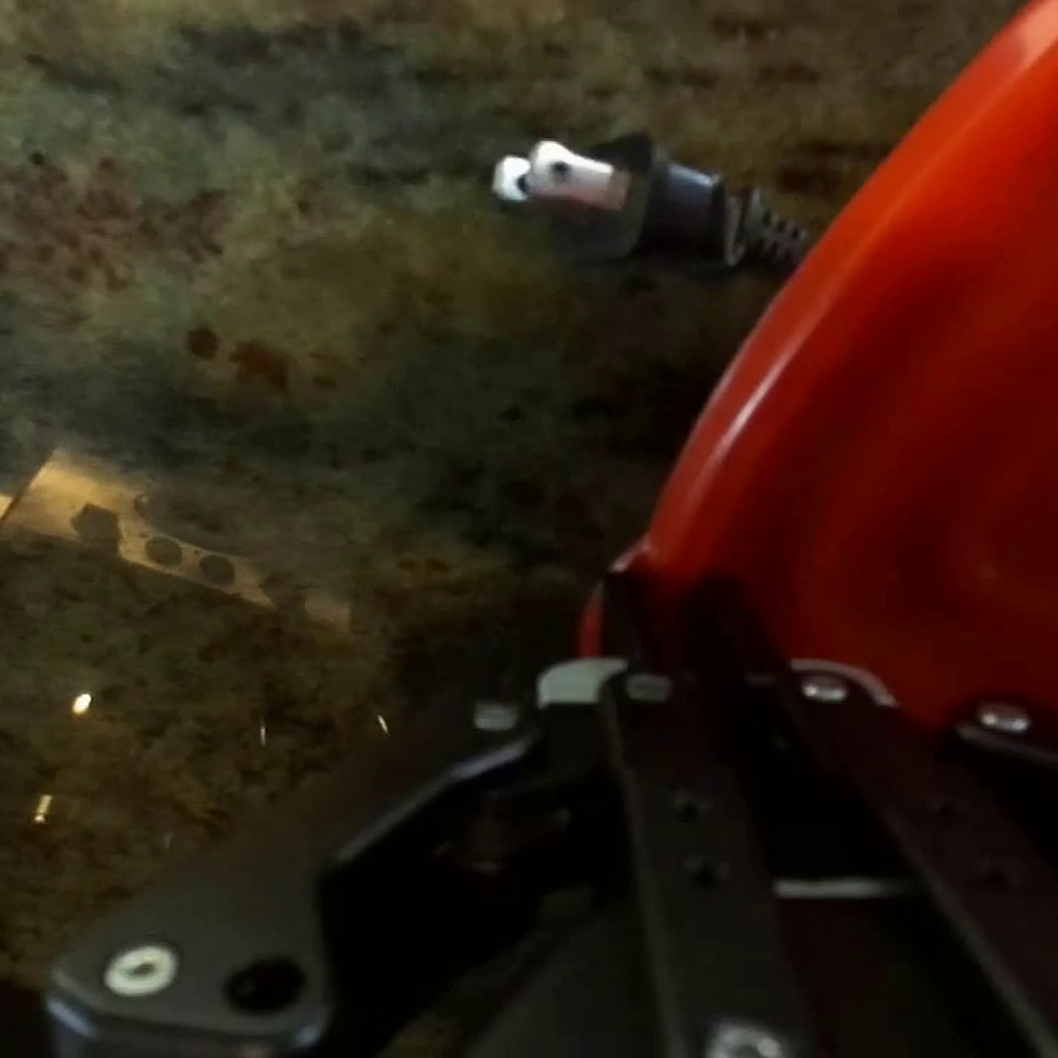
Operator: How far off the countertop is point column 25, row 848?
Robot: 0.0 cm.
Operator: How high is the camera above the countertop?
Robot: 19.3 cm.
